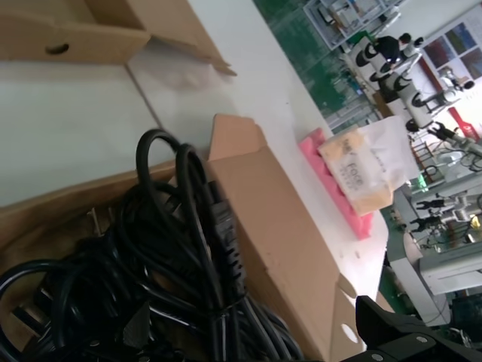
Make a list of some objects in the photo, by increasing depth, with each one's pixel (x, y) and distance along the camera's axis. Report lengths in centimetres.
open cardboard box: [112, 32]; 26.5 cm
open cardboard box: [291, 269]; 32.0 cm
clear plastic bag: [368, 163]; 53.0 cm
pink foam block: [361, 225]; 57.1 cm

